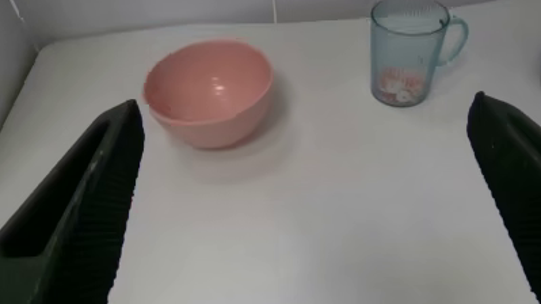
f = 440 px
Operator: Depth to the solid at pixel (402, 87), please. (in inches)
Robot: Approximately 19.9 in.
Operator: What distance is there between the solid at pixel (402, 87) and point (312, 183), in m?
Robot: Approximately 0.159 m.
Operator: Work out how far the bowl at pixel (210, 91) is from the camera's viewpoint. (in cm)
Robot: Approximately 55.9 cm.
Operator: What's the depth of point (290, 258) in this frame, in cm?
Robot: Approximately 41.0 cm.
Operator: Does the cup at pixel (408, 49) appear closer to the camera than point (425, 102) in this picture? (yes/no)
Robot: Yes.
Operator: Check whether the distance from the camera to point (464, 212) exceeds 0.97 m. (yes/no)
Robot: No.
